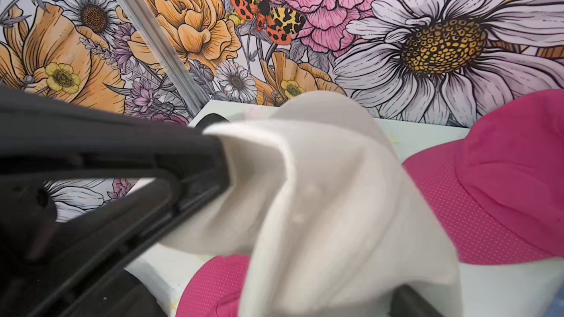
Operator: gripper to the cap at x=545, y=185: go left or go right?
Robot: right
Operator: Would the hand remain short of the cap at x=545, y=185 following a 6.7 centimetres forward move along its axis? (yes/no)
Robot: Yes
